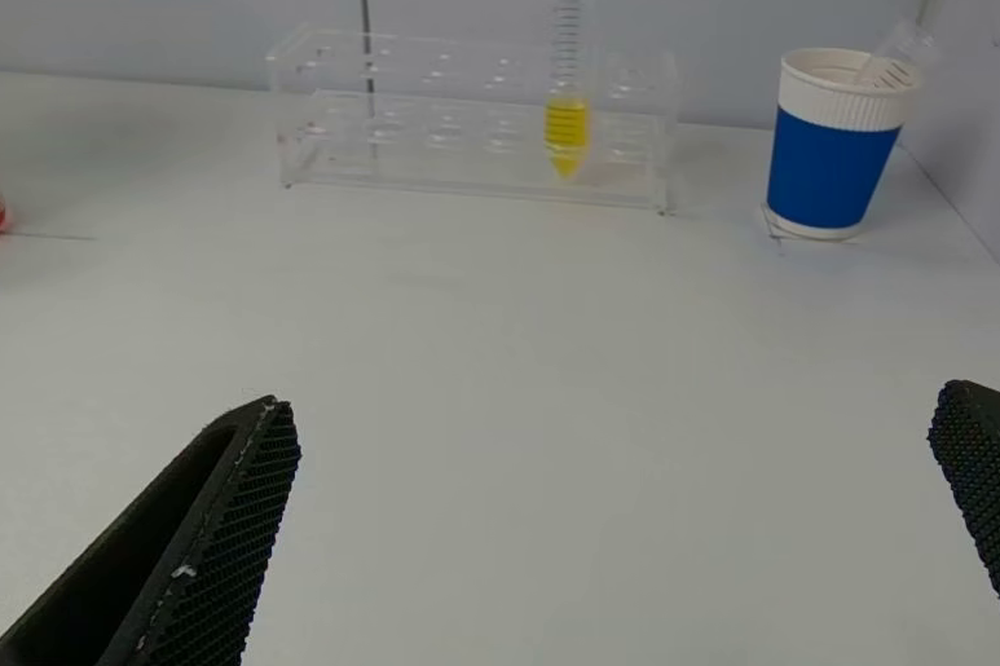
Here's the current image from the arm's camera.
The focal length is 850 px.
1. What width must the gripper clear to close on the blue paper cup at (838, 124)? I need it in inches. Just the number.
2.5
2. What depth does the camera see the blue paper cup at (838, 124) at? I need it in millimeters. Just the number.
451
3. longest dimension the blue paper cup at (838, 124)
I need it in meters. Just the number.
0.110
